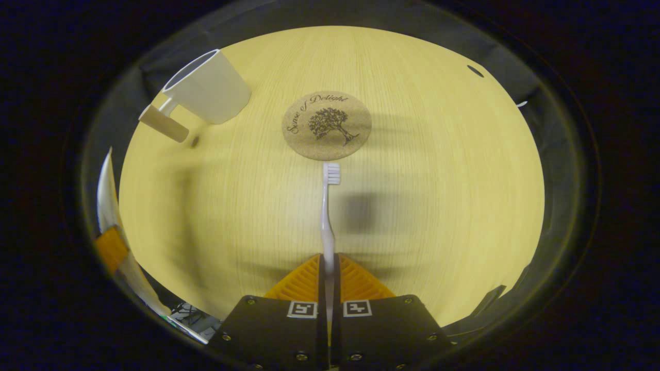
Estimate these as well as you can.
Depth comparison between the surface at (352, 285) and the surface at (251, 177): which is farther? Answer in a sentence. Of the surface at (352, 285) and the surface at (251, 177), the more distant from the viewpoint is the surface at (251, 177).
Would the cork coaster near (327, 124) be more than 30 cm from the camera in this shot? (yes/no) no
If I'm looking through this camera, how far away is the toothbrush near (329, 242)? In cm, please. Answer in a sentence. The toothbrush near (329, 242) is at a depth of 14.5 cm.
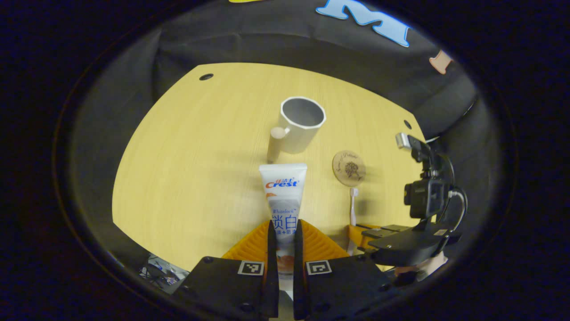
Depth comparison between the desktop near (187, 170) and the surface at (242, 101): which is farther? Answer in a sentence. Of the desktop near (187, 170) and the surface at (242, 101), the more distant from the viewpoint is the surface at (242, 101).
Would the surface at (377, 204) be more than 10 cm from the camera in this shot? (yes/no) yes
If I'm looking through this camera, how far away is the Crest toothpaste tube near (283, 192)? In cm, please. Answer in a sentence. The Crest toothpaste tube near (283, 192) is at a depth of 11.8 cm.
